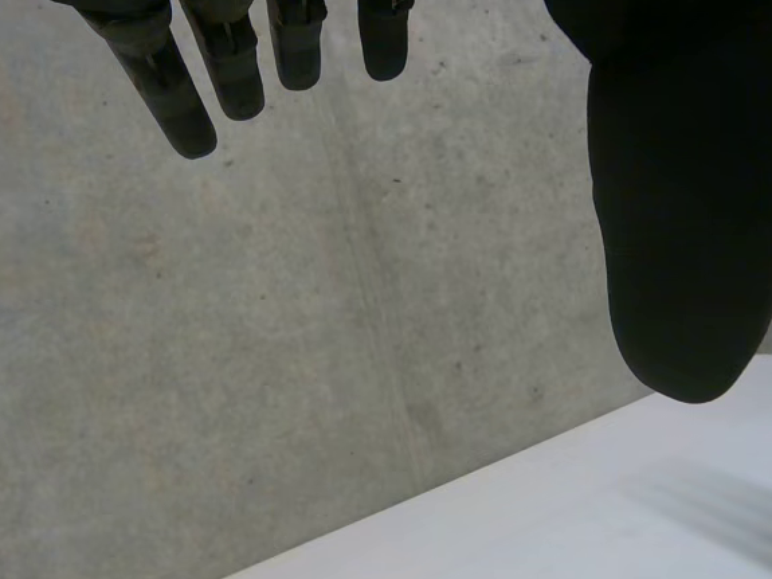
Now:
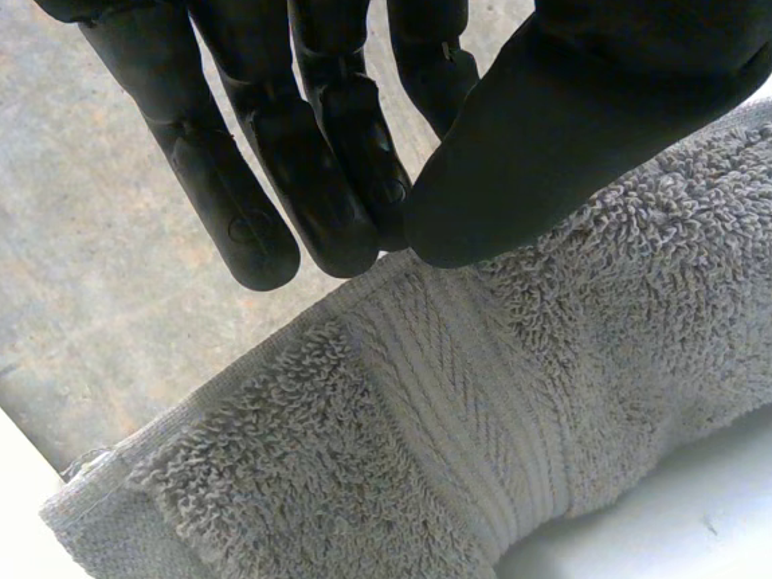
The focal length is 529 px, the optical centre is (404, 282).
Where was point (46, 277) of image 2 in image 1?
[0, 478]
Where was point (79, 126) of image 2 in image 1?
[87, 341]
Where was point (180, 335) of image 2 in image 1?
[115, 556]
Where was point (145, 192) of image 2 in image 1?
[128, 410]
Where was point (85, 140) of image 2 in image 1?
[87, 354]
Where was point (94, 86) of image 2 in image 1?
[113, 308]
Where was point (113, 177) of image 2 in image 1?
[102, 391]
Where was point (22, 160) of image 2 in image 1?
[21, 363]
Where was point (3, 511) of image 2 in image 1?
out of view
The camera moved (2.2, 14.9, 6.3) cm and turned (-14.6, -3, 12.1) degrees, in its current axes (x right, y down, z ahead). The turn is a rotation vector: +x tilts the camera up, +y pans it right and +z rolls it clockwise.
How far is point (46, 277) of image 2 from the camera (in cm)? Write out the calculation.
Match in image 1: (0, 478)
Lens distortion: small
Corrected for the turn = (0, 478) rotated by (14.6, 3, -12.1) degrees = (100, 400)
Parallax in y = 400 - 277 = 123 px
Pixels from centre = 400 - 282 = 118 px
Depth = (focal length × move down - pixels from centre × move ahead) / parallax = (529 × 14.9 - 118 × 6.3) / 123 = (7882.1 - 743.4) / 123 = 7138.7 / 123 = 58.0 cm
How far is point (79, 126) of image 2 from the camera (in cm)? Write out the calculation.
Match in image 1: (87, 341)
Lens distortion: small
Corrected for the turn = (87, 341) rotated by (14.6, 3, -12.1) degrees = (131, 267)
Parallax in y = 267 - 126 = 141 px
Pixels from centre = 267 - 282 = -15 px
Depth = (focal length × move down - pixels from centre × move ahead) / parallax = (529 × 14.9 - (-15) × 6.3) / 141 = (7882.1 - (-94.5)) / 141 = 7976.6 / 141 = 56.6 cm
